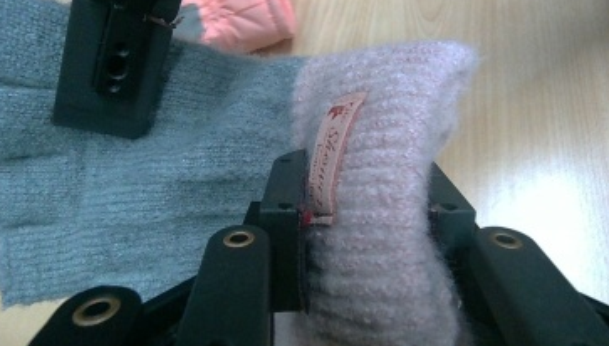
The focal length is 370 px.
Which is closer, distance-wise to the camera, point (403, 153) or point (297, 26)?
point (403, 153)

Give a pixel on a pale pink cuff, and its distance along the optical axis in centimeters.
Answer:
[381, 136], 8.6 centimeters

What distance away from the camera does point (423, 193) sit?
8.0cm

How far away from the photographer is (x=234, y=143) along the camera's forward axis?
126 millimetres

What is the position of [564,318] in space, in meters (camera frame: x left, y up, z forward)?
(-0.037, -0.020, 0.050)

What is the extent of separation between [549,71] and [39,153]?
27.8 cm

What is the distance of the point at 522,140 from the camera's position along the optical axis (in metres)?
0.214

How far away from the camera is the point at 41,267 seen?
11.7cm

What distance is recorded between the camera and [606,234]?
0.183 m

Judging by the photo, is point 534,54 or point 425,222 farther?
point 534,54

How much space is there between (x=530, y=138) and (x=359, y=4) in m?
0.168

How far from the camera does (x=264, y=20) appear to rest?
26.1cm

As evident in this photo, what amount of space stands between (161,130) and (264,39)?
0.549 ft

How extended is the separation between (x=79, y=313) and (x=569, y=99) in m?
0.264

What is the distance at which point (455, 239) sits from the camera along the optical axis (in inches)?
2.99

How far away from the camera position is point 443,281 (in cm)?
7.4

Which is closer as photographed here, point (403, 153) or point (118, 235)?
point (403, 153)

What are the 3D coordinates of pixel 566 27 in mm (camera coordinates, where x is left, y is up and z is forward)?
(-179, 99, 239)
